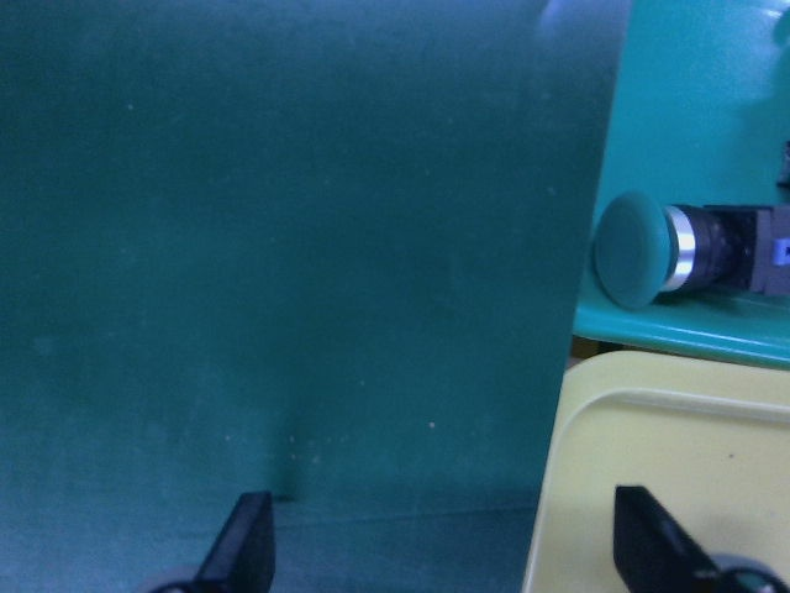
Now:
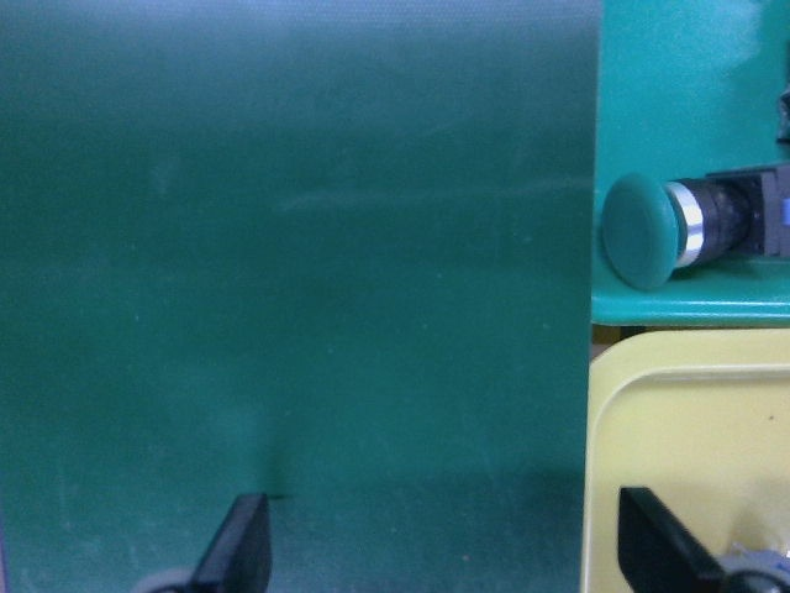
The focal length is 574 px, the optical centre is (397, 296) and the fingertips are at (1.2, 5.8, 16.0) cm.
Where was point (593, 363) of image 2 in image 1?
[566, 373]
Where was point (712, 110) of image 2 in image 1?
[719, 144]
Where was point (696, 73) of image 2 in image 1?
[708, 105]
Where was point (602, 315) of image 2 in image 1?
[583, 327]
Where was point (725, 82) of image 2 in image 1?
[735, 118]
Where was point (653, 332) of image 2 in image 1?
[629, 352]
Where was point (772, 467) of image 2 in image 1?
[724, 505]
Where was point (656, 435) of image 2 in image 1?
[617, 457]
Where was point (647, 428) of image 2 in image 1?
[609, 448]
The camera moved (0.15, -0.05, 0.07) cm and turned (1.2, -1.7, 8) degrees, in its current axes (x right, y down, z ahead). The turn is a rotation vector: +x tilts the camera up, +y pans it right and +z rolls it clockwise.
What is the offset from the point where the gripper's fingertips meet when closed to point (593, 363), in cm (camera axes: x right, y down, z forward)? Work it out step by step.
In image 1: (566, 373)
Lens distortion: small
With the camera's turn undone = (566, 373) rotated by (-1.2, 1.7, -8) degrees = (595, 360)
Disparity in y = 360 - 363 = -3 px, too small to triangulate
Depth by eye ≈ 19.2 cm
Right of the camera = (x - centre x) * depth / focal length = (593 - 397) * 19.2 / 574 = 6.6 cm
Down from the camera = (y - centre y) * depth / focal length = (363 - 296) * 19.2 / 574 = 2.2 cm
Offset = (right, down, depth) - fingertips = (6.6, 2.2, 19.2) - (1.2, 5.8, 16.0) = (5.4, -3.6, 3.2) cm
Would closing now pinch that exact spot? no
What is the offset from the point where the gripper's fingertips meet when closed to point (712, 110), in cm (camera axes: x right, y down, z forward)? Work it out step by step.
In image 1: (719, 144)
Lens distortion: small
With the camera's turn undone = (719, 144) rotated by (-1.2, 1.7, -8) degrees = (716, 109)
Disparity in x = 716 - 712 = 4 px, too small to triangulate
Depth by eye ≈ 21.2 cm
Right of the camera = (x - centre x) * depth / focal length = (712 - 397) * 21.2 / 574 = 11.6 cm
Down from the camera = (y - centre y) * depth / focal length = (110 - 296) * 21.2 / 574 = -6.9 cm
Offset = (right, down, depth) - fingertips = (11.6, -6.9, 21.2) - (1.2, 5.8, 16.0) = (10.4, -12.7, 5.2) cm
Would closing now pinch that exact spot? no
